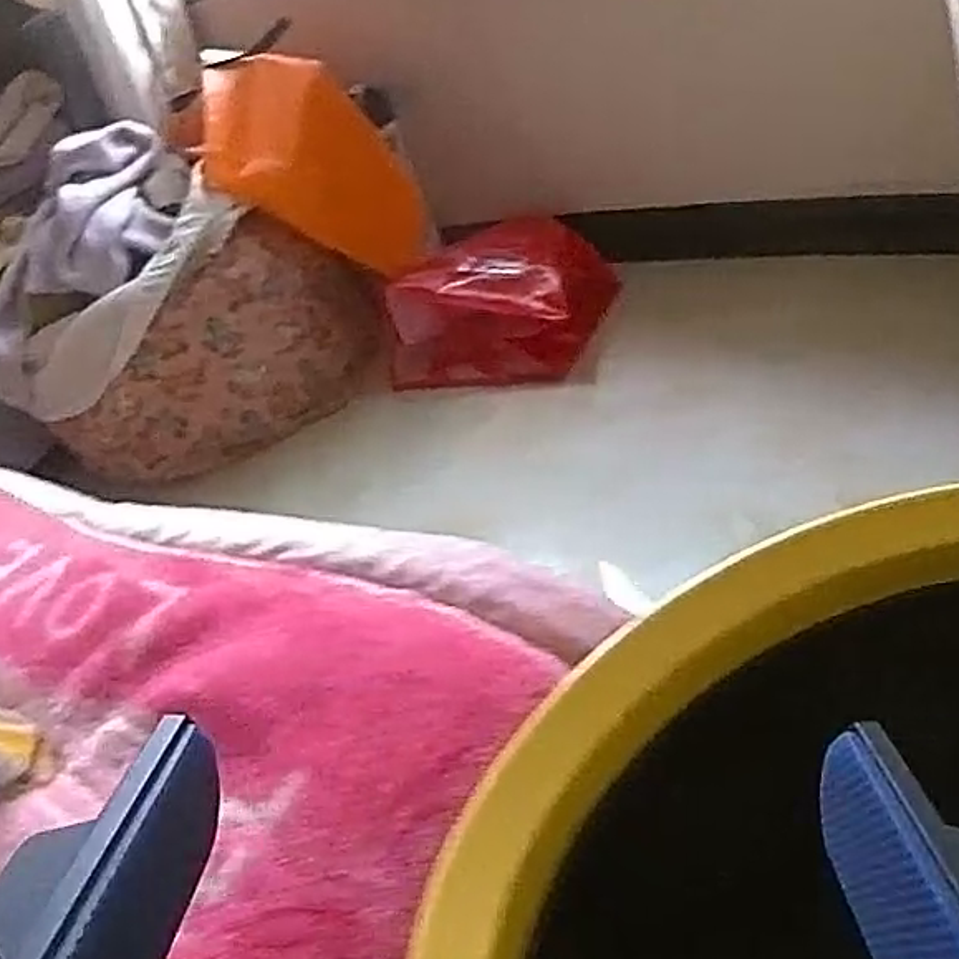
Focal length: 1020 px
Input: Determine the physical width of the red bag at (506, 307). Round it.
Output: 0.4m.
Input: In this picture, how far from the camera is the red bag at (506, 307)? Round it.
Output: 1.5m.
